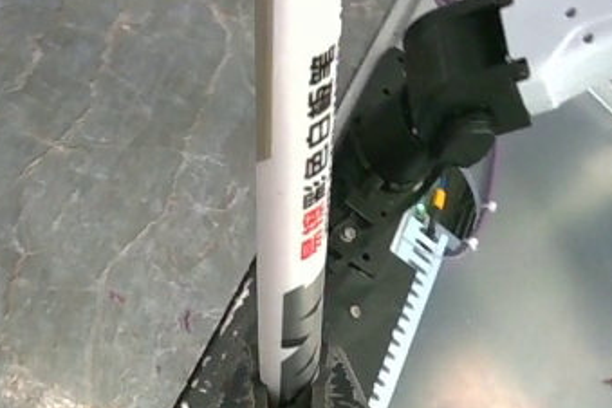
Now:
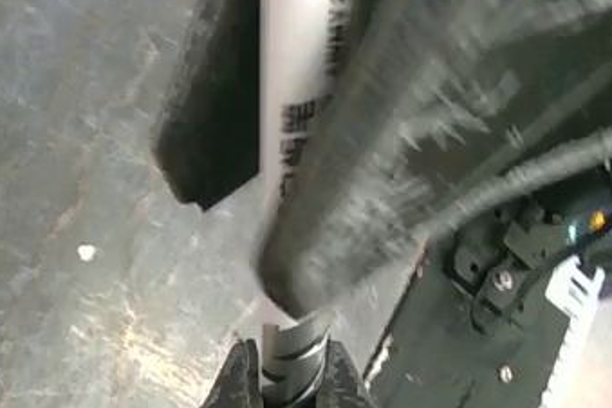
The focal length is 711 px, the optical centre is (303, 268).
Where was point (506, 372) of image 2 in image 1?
[355, 310]
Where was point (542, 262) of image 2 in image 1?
[383, 221]
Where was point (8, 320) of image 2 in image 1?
out of view
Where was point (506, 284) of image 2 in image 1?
[351, 238]
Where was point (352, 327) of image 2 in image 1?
[217, 270]
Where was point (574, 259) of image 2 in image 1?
[417, 223]
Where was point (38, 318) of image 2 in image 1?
out of view
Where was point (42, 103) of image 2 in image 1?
out of view
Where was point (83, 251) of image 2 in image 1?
out of view
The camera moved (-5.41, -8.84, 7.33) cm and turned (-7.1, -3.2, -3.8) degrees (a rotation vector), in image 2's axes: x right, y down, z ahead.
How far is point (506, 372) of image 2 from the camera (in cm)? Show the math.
Same point in image 1: (355, 310)
Lens distortion: small
With the camera's turn undone = (355, 310) rotated by (7.1, 3.2, 3.8) degrees = (395, 227)
Disparity in y = 227 - 372 = -145 px
Pixels from centre = 227 - 268 = -41 px
Depth = (focal length × move down - pixels from centre × move ahead) / disparity = (711 × (-8.84) - (-41) × 7.33) / (-145) = (-6285.24 - (-300.53)) / (-145) = -5984.71 / (-145) = 41.3 cm
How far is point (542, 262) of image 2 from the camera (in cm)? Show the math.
Same point in image 1: (383, 221)
Lens distortion: small
With the camera's turn undone = (383, 221) rotated by (7.1, 3.2, 3.8) degrees = (431, 138)
Disparity in y = 138 - 262 = -124 px
Pixels from centre = 138 - 268 = -130 px
Depth = (focal length × move down - pixels from centre × move ahead) / disparity = (711 × (-8.84) - (-130) × 7.33) / (-124) = (-6285.24 - (-952.9)) / (-124) = -5332.34 / (-124) = 43.0 cm
